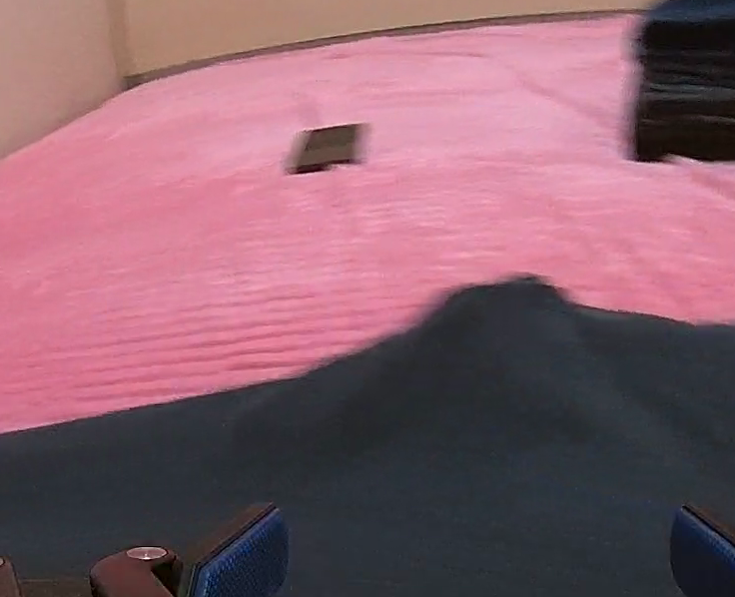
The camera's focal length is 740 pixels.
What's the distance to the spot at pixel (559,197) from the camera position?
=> 0.592 m
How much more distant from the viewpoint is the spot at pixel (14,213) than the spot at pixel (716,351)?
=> 0.551 m
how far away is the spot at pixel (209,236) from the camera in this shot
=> 0.639 m
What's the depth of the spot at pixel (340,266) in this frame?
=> 0.531 m
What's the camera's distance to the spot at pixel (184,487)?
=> 0.290 m
